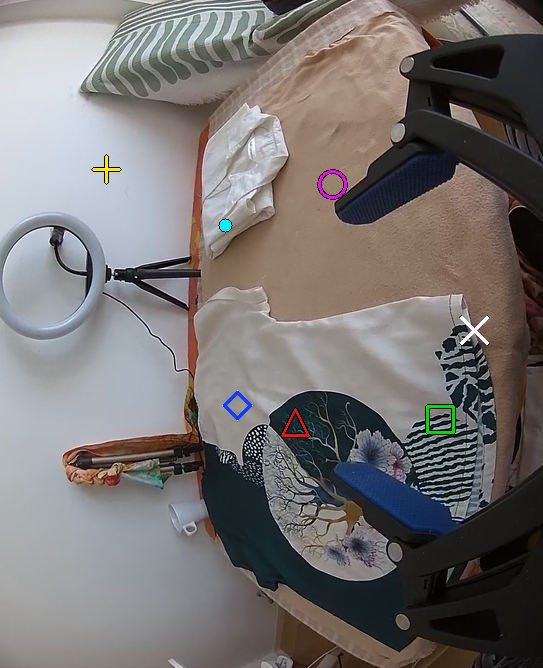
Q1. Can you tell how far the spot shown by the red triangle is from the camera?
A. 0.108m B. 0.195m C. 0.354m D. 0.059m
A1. C. 0.354m

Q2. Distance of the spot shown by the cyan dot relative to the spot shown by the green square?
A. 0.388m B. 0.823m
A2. A. 0.388m

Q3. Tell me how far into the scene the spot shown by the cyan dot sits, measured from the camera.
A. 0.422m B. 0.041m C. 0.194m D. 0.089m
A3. A. 0.422m

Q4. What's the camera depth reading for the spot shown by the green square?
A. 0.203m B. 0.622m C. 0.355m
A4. A. 0.203m

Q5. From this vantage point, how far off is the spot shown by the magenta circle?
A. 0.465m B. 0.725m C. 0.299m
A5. C. 0.299m

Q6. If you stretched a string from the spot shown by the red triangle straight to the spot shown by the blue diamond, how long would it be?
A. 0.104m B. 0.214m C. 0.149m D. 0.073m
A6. C. 0.149m

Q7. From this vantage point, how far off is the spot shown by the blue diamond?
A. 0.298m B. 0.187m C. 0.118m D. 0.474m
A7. D. 0.474m

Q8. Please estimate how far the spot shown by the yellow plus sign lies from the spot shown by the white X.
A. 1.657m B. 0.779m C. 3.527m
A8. B. 0.779m

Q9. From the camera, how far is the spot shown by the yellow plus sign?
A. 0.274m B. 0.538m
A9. B. 0.538m

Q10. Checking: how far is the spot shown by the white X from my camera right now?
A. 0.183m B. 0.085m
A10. A. 0.183m

